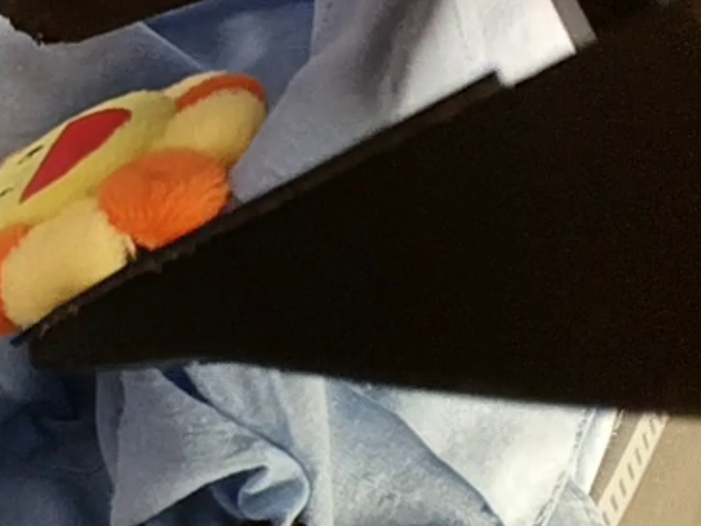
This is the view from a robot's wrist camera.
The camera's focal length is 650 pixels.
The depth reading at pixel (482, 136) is 3.6 centimeters.
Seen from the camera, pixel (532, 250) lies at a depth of 3.4 centimeters.
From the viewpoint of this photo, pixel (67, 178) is 8.3 centimeters away.
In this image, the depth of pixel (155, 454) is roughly 8.5 centimeters.
